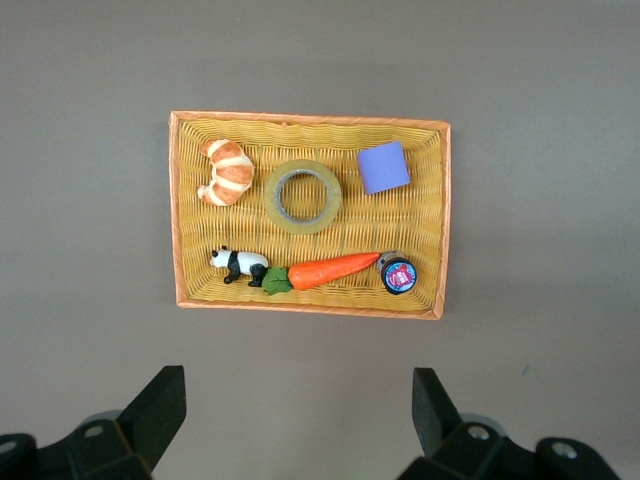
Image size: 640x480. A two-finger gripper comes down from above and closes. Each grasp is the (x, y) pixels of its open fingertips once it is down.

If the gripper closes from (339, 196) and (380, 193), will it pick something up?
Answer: No

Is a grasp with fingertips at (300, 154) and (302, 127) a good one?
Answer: No

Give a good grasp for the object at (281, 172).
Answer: [[304, 182], [305, 154]]

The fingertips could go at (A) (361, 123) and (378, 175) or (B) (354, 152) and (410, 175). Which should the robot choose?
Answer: B

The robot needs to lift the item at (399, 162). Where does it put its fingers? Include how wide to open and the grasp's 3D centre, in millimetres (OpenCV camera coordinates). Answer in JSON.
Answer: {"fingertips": [[352, 176], [408, 161]], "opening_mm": 84, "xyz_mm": [84, -109, 566]}

